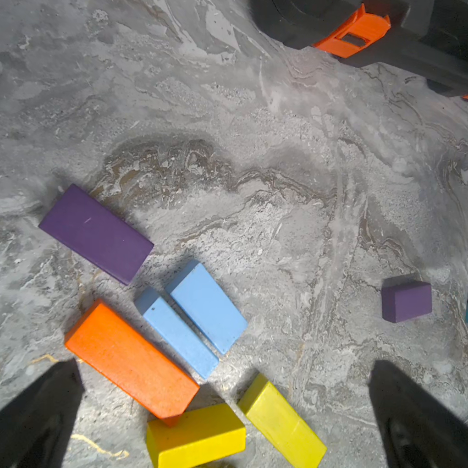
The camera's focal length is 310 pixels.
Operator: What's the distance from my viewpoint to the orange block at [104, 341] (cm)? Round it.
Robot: 18
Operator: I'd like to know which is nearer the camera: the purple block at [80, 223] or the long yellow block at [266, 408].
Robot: purple block
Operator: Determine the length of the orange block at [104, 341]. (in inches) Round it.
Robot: 4
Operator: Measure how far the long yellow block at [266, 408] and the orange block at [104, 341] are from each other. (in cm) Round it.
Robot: 13
